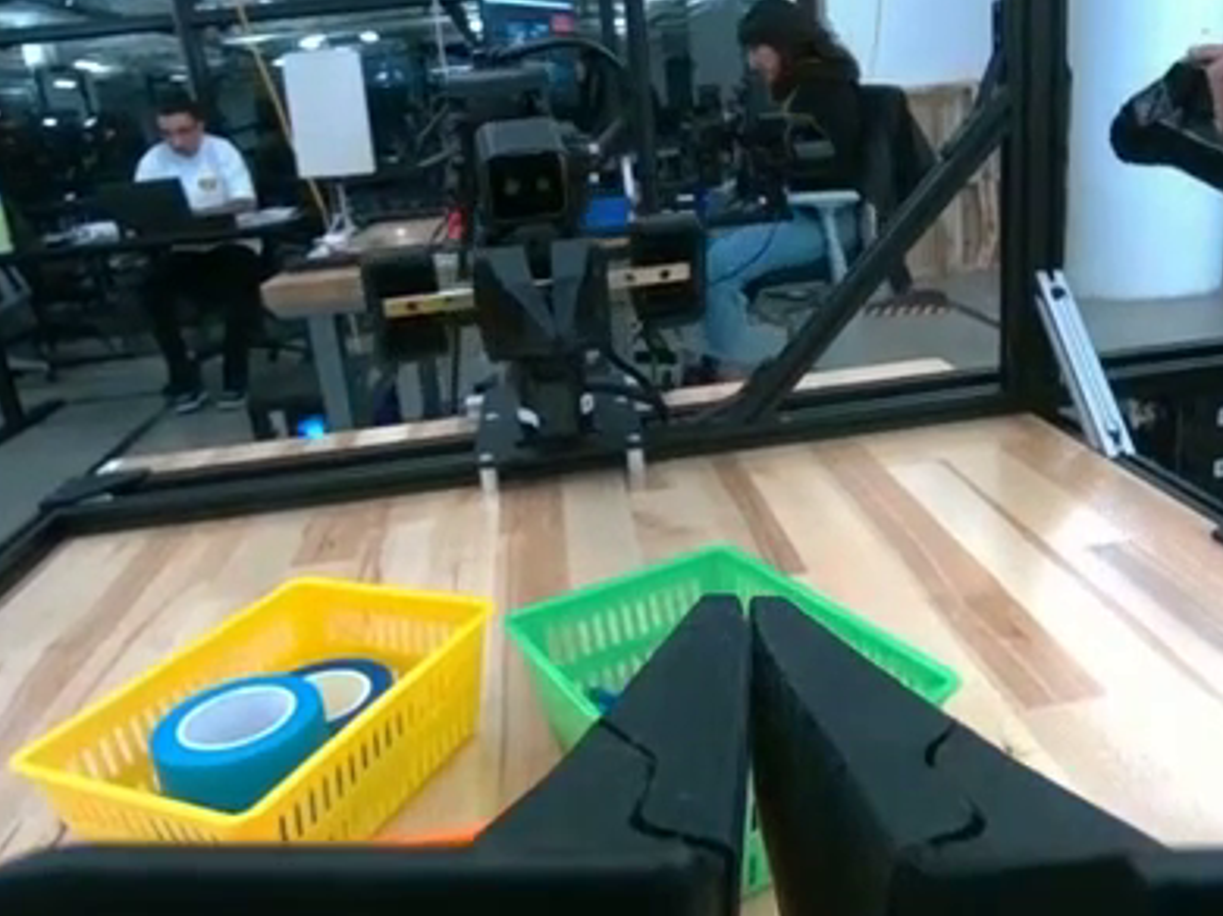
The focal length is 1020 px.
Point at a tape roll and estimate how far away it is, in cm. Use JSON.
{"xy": [243, 735], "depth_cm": 36.2}
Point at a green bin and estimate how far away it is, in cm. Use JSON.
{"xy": [591, 635], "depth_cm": 43.6}
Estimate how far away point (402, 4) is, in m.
3.882
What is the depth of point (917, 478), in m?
0.674
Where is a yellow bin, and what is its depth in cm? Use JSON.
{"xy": [409, 628], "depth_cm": 45.0}
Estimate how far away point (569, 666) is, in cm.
43.1
